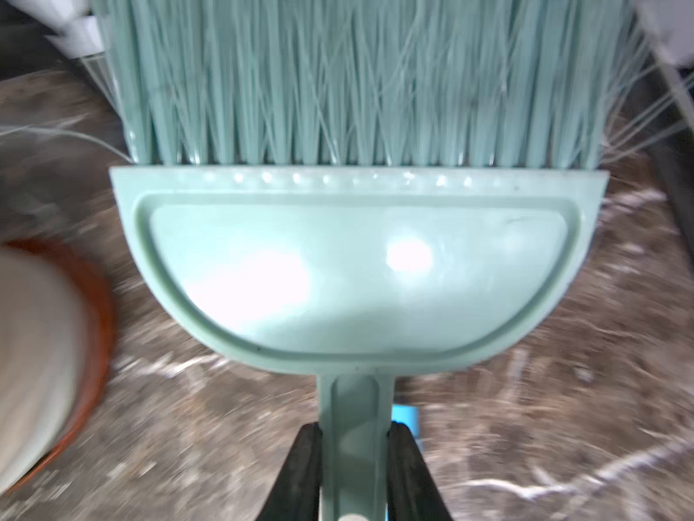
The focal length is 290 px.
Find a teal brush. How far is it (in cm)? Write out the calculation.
Position in the image: (358, 212)
Edge pixels: (135, 260), (582, 260)
Apparent size = 582 − 135 = 447 px
Actual size ≈ 11.6 cm
Depth = focal length × actual size / apparent size = 290 × 11.6 / 447 = 7.5 cm
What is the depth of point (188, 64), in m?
0.07
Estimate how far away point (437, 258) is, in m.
0.07
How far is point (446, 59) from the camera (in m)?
0.07
